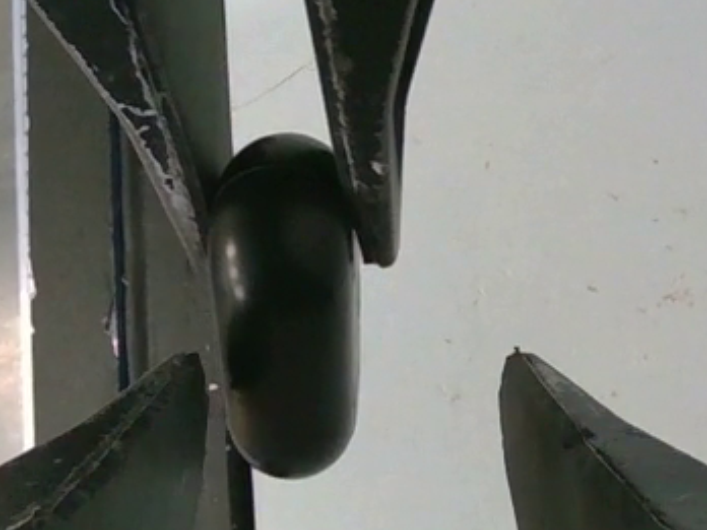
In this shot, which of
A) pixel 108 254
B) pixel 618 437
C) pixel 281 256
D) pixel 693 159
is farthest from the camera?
pixel 108 254

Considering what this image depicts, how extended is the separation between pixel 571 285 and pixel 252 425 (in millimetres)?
215

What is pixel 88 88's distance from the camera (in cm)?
44.9

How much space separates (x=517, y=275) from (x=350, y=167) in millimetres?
225

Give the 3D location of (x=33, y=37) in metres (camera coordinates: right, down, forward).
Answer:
(-0.172, -0.122, 0.469)

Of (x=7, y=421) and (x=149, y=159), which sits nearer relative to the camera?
(x=149, y=159)

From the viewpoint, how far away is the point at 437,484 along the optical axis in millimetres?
354

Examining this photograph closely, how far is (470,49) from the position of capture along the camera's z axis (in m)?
0.361

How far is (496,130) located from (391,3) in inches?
9.98

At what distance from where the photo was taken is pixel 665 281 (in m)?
0.320

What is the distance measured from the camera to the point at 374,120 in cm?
12.2

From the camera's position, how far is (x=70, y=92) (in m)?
0.454

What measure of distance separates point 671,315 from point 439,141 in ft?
0.380

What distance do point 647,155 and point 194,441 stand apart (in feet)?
0.810

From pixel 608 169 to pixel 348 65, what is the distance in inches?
9.40

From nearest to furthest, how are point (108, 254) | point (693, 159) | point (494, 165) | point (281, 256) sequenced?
point (281, 256)
point (693, 159)
point (494, 165)
point (108, 254)

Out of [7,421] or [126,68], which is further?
[7,421]

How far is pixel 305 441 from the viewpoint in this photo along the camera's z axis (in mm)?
149

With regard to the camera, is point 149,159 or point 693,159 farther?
point 693,159

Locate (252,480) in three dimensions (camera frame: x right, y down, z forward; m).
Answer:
(-0.045, 0.098, 0.395)

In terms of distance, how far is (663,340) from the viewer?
1.045 ft

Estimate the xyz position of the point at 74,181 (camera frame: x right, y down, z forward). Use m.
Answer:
(-0.143, -0.042, 0.448)

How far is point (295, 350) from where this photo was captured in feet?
0.449
